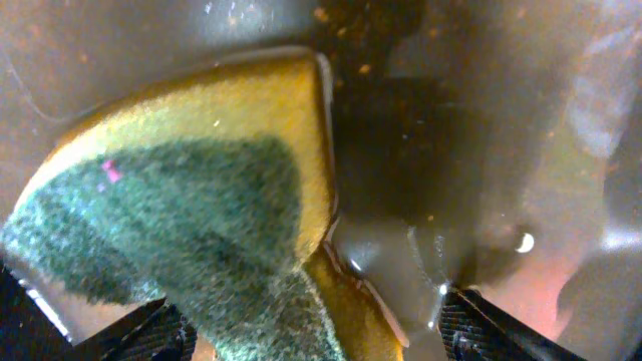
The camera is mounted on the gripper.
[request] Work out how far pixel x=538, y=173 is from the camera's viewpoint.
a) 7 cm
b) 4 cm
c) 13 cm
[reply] a)
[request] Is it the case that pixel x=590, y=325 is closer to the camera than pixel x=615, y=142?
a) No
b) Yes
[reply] a)
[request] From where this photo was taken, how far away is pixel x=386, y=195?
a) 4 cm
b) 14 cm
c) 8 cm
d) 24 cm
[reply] c)
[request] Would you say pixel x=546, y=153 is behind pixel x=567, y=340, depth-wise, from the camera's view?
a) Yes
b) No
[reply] b)
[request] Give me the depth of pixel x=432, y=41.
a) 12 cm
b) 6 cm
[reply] b)
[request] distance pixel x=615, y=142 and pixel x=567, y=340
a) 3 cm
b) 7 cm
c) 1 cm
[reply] b)
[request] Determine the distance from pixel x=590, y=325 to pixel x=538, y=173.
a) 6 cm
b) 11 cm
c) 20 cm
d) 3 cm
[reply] a)
